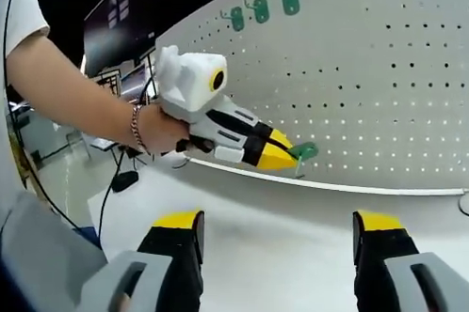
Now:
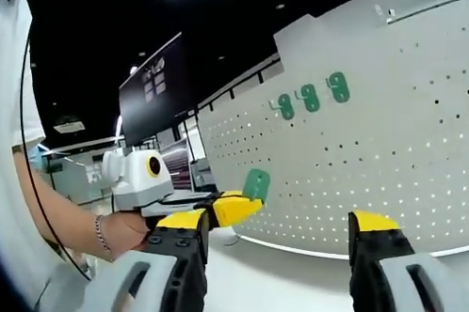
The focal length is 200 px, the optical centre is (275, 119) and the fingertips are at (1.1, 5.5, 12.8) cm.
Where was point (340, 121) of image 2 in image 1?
[288, 34]
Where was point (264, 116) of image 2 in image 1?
[216, 28]
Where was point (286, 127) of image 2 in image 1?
[236, 39]
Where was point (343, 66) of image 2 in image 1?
out of view
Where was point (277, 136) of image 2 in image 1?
[226, 49]
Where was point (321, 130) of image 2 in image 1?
[269, 42]
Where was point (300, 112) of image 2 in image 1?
[250, 23]
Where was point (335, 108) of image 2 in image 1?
[284, 20]
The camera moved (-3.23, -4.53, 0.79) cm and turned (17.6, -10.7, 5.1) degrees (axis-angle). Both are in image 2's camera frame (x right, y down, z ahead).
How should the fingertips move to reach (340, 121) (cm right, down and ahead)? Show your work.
Match in image 1: (288, 34)
Lens distortion: too large to triangulate
Estimated depth ~ 28.6 cm
Right of the camera ~ 9.7 cm
Down from the camera ~ 0.3 cm
Offset = (right, down, depth) - fingertips = (9.7, 0.3, 28.6) - (1.1, 5.5, 12.8) = (8.6, -5.2, 15.8) cm
Would the fingertips close on that exact spot? no
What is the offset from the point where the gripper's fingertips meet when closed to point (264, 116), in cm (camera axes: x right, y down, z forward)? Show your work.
Match in image 1: (216, 28)
Lens distortion: too large to triangulate
Estimated depth ~ 37.9 cm
Right of the camera = (x - centre x) * depth / focal length = (264 - 275) * 37.9 / 200 = -2.1 cm
Down from the camera = (y - centre y) * depth / focal length = (116 - 119) * 37.9 / 200 = -0.6 cm
Offset = (right, down, depth) - fingertips = (-2.1, -0.6, 37.9) - (1.1, 5.5, 12.8) = (-3.2, -6.1, 25.1) cm
Would the fingertips close on that exact spot? no
